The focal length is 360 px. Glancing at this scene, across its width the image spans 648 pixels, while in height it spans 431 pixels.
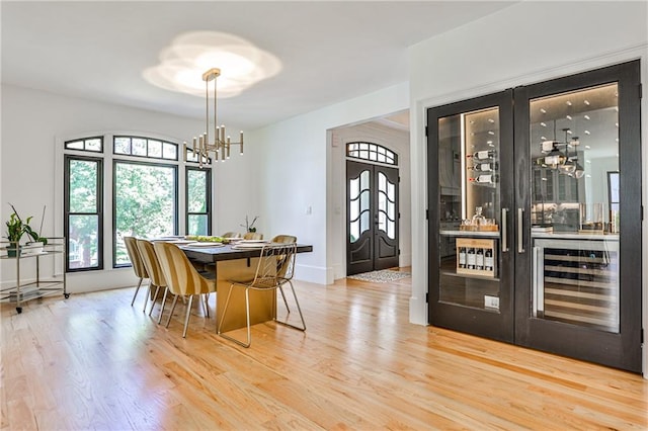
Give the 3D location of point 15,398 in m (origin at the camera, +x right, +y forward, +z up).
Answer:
(-1.77, 2.10, -1.05)

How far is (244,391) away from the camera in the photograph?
86.3 inches

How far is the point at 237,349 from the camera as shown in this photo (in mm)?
2889

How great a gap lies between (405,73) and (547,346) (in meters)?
3.21

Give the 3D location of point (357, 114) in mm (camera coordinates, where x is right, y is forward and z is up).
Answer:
(492, 5289, 1462)

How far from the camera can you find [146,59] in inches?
152

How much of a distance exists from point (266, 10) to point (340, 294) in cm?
346

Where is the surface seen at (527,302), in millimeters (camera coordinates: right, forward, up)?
(1603, 2877, -683)

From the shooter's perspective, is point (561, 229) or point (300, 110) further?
point (300, 110)

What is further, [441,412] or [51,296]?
[51,296]

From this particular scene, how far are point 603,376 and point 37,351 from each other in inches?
160

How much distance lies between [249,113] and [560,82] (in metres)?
4.50

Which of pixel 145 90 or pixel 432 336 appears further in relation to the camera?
pixel 145 90

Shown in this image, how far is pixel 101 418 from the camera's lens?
1902mm

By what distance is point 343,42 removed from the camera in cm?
358

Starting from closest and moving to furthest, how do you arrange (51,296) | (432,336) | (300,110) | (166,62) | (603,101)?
1. (603,101)
2. (432,336)
3. (166,62)
4. (51,296)
5. (300,110)

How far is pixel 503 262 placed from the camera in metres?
3.02

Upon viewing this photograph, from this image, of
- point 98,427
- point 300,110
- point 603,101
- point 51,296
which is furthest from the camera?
point 300,110

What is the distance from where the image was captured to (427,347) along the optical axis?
9.58 feet

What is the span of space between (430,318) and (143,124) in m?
5.11

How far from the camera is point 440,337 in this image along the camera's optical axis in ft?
10.4

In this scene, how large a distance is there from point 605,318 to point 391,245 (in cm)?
483

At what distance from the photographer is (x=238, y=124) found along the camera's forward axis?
22.3 ft
